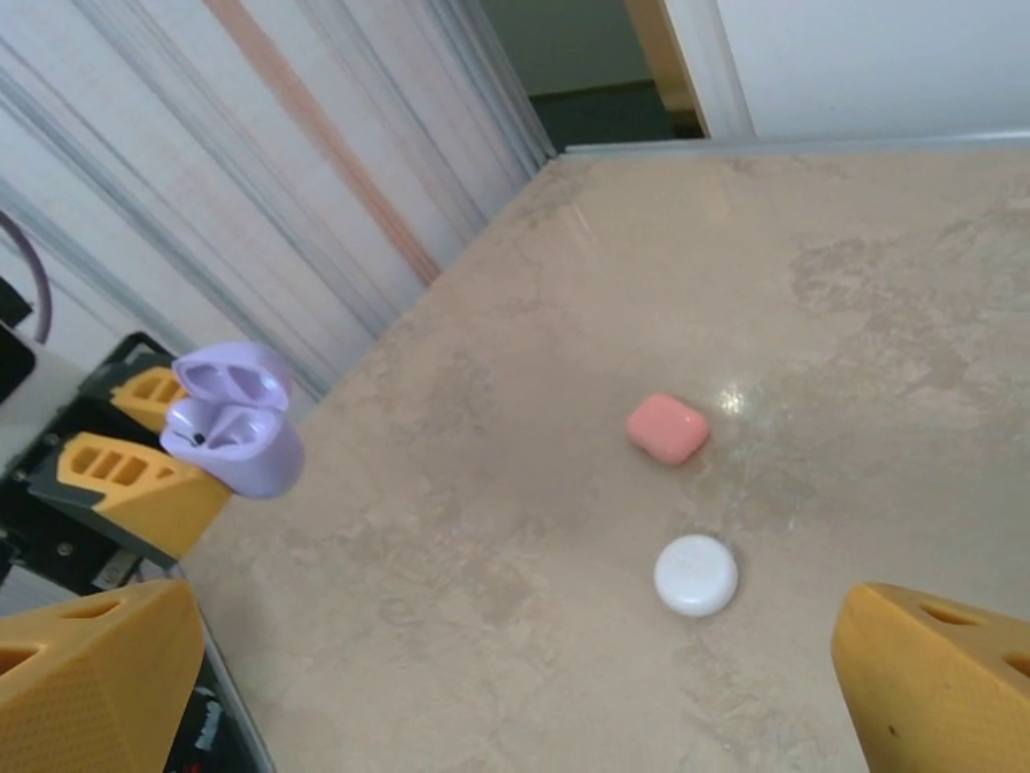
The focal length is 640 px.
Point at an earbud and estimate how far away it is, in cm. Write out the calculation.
Pixel: (190, 417)
Opposite edges: (169, 408), (211, 429)
Size in pixels = √((211 − 169)² + (429 − 408)²) = 47 px
True size ≈ 1.5 cm
Distance = focal length × true size / size in pixels = 640 × 1.5 / 47 = 20.4 cm
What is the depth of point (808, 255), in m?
0.528
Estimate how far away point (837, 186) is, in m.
0.566
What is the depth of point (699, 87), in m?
0.780
